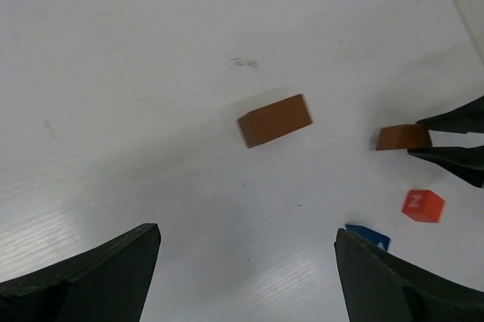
Seen from the camera, is the motion left or right when the hand shifts sideways from where the red cube located at 423,206 is to where the brown block located at 281,118 is? Answer: left
Does the red cube located at 423,206 lie within pixel columns 0 to width / 2? Answer: no
